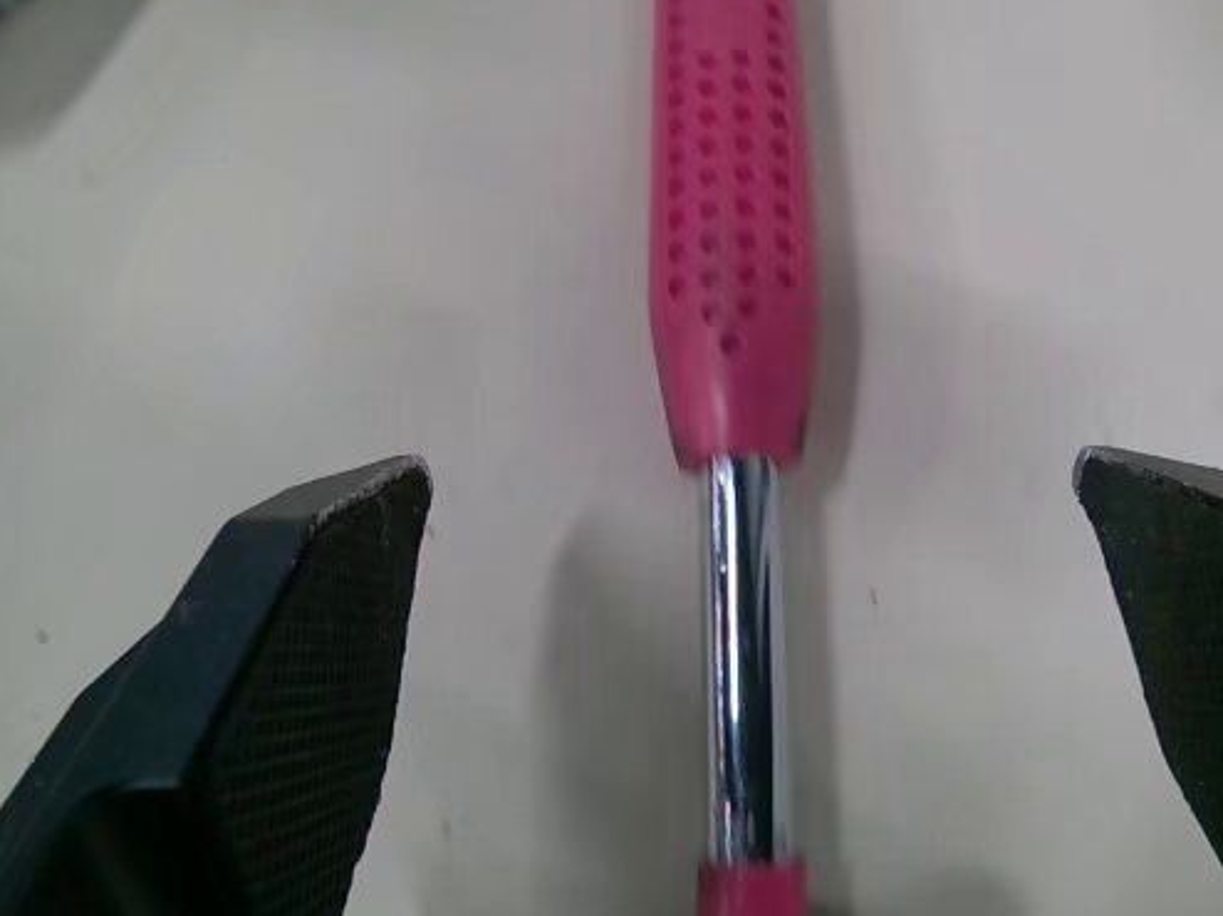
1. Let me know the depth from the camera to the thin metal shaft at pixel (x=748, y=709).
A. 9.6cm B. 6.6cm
A.
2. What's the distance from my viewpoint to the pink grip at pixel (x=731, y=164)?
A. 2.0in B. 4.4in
B.
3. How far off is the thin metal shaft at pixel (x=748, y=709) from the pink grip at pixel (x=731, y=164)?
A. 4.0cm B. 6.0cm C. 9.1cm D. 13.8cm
B.
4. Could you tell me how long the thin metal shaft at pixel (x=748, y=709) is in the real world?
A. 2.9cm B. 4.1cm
B.
